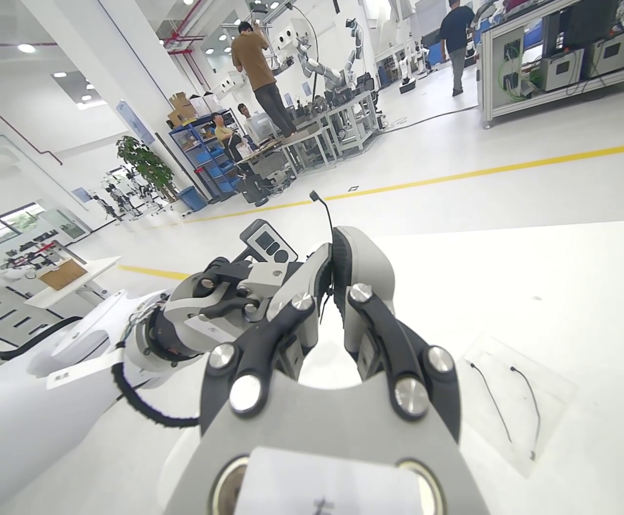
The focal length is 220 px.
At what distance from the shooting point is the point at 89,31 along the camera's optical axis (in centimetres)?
319.5

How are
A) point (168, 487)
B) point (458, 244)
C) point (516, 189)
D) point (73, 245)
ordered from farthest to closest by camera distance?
1. point (73, 245)
2. point (516, 189)
3. point (458, 244)
4. point (168, 487)

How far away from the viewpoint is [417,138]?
3.284 meters

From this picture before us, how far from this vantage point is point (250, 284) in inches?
5.55

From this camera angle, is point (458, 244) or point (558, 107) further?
point (558, 107)

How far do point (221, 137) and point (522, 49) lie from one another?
13.273ft

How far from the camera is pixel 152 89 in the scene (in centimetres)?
383.4

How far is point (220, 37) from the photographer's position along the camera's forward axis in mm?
5307

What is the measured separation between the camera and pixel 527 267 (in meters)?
0.379

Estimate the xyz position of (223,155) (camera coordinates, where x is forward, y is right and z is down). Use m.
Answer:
(4.255, -2.113, -1.671)

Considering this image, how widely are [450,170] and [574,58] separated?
5.160 ft

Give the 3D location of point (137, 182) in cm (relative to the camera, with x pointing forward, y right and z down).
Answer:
(501.4, -446.0, -135.3)

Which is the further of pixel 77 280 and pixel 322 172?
pixel 322 172

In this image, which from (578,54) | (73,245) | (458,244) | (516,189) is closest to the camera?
(458,244)

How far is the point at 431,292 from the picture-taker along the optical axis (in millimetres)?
413

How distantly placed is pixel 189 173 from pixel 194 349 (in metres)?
5.166

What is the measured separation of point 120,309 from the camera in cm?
20.8

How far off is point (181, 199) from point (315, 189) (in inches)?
129.35

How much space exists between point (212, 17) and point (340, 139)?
4.724 meters

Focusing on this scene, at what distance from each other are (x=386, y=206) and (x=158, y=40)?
16.482ft

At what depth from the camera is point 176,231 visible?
13.654 ft

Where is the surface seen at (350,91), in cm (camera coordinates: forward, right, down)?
(358.3, 33.6, -246.4)

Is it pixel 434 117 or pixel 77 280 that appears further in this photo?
pixel 434 117
